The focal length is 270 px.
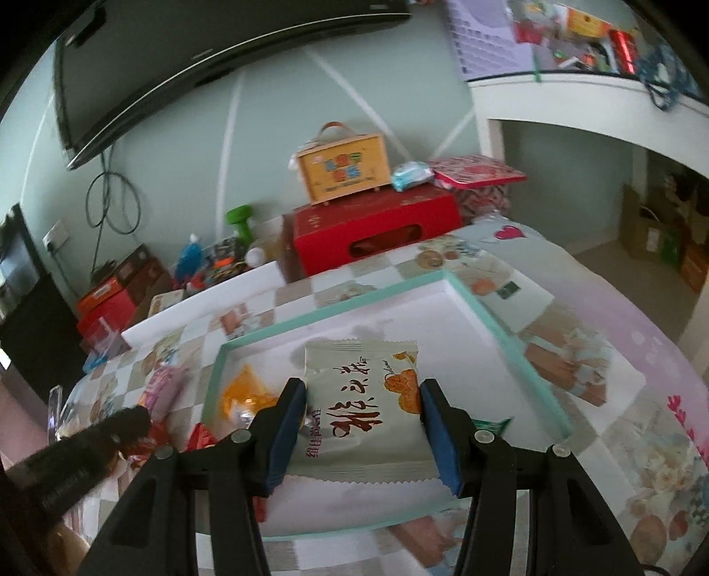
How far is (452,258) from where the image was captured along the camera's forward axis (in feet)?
1.217

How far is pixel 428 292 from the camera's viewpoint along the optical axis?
0.319 m

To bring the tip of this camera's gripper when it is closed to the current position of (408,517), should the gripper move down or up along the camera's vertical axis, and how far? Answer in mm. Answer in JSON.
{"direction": "down", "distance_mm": 97}

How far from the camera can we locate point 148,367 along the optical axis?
14.09 inches

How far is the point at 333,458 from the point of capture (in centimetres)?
9.5

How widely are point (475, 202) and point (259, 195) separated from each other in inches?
21.56

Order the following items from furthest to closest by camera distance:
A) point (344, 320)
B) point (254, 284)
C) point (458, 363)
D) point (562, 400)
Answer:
point (254, 284)
point (344, 320)
point (458, 363)
point (562, 400)

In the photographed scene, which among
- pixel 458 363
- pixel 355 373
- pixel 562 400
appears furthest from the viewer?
pixel 458 363

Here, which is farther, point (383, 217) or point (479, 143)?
point (479, 143)

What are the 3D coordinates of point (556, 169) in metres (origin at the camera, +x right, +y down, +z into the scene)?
(0.743, -0.539, 0.720)

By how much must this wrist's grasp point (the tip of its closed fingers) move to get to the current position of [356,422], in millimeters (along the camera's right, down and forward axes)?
(-2, 7, -27)

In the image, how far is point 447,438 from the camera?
0.254 ft

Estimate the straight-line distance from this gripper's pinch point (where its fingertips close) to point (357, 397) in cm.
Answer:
2.0

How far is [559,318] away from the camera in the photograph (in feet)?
0.705

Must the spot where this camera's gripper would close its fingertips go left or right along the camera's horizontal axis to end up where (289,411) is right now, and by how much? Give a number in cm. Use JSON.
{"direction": "left", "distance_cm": 2.6}

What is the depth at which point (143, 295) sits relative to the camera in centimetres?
56.6

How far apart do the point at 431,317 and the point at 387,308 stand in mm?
54

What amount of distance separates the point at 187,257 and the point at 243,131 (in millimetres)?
360

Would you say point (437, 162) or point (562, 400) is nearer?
point (562, 400)

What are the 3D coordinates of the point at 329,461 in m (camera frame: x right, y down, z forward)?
(-0.011, 0.058, 0.095)

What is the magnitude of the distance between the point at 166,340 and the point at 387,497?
1.442 feet

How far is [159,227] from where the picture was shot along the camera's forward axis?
613mm

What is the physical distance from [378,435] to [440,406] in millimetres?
27

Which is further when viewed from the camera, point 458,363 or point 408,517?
point 458,363

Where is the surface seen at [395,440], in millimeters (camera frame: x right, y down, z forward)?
(14, 50, 98)

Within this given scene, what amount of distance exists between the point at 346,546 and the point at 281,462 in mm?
136

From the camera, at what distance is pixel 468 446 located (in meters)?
0.071
